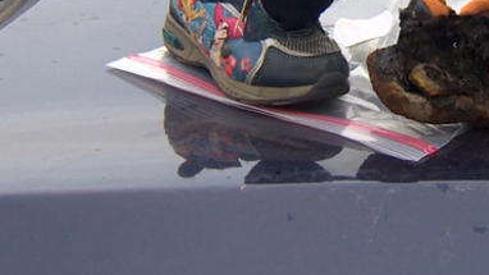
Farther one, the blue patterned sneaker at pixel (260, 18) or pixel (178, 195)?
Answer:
The blue patterned sneaker at pixel (260, 18)
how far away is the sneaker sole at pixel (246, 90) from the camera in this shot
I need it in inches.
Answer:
39.2 in
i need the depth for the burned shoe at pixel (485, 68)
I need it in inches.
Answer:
39.4 in
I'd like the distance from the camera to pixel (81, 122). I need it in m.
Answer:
0.969 m
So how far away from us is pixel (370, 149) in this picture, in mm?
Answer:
959 mm
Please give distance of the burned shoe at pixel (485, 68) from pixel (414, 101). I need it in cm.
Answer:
6.1 cm
